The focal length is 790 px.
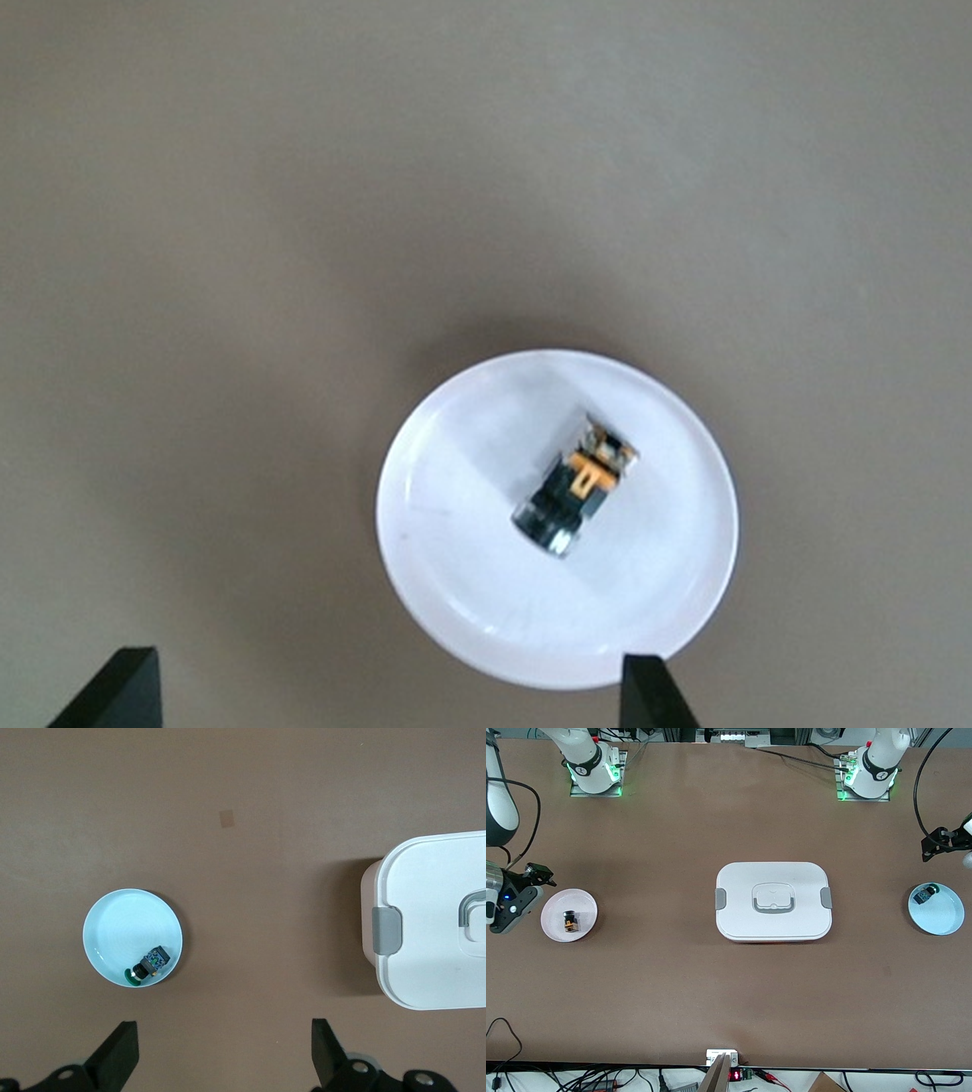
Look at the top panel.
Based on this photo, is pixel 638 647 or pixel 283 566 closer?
pixel 638 647

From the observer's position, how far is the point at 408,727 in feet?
1.510

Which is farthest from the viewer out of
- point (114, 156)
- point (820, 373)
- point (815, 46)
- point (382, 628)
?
point (382, 628)

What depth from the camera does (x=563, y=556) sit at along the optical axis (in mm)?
389

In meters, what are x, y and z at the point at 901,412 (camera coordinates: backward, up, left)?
(-0.388, -0.024, -0.202)

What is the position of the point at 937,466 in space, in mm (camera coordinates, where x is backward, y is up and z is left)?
(-391, -50, -220)

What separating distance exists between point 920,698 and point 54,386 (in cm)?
51.0

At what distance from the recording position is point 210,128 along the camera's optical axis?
0.409m

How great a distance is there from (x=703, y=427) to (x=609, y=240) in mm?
102

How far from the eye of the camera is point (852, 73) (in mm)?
364

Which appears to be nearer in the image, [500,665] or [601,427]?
[601,427]

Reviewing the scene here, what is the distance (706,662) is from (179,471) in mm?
316

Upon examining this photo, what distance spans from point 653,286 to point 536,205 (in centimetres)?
7.0

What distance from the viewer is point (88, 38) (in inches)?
16.07

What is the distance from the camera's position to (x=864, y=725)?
1.380ft

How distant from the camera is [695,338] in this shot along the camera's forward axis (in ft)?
1.297

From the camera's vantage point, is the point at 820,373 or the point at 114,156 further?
the point at 114,156

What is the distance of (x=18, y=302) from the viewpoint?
1.454ft

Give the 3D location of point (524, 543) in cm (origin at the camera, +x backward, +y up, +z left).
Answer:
(-42.7, -9.8, -2.1)

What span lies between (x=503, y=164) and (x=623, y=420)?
0.466ft

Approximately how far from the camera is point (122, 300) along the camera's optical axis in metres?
0.434

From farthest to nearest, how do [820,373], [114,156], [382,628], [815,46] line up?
[382,628], [114,156], [820,373], [815,46]

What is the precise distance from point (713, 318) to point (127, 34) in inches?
13.21
